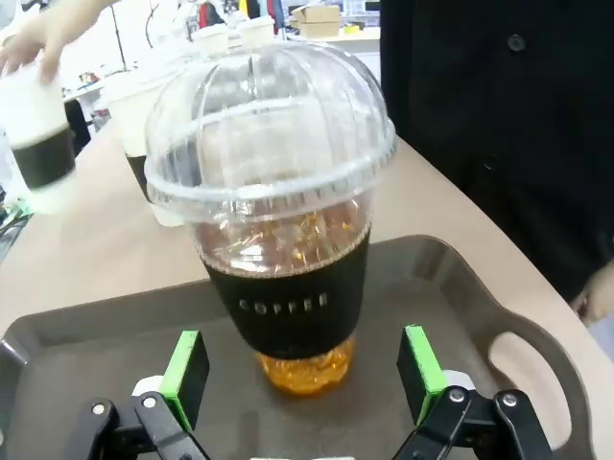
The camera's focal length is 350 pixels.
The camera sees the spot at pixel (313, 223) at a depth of 11cm.
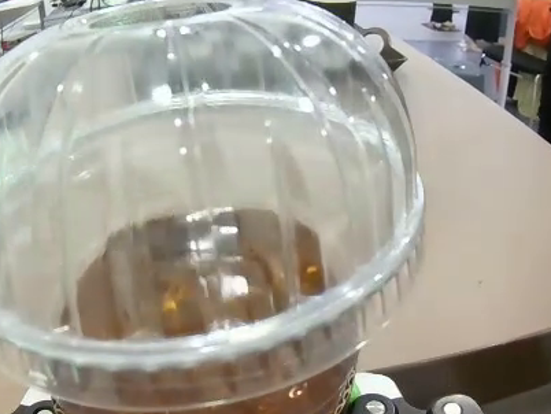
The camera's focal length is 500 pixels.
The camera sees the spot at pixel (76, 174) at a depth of 8cm.
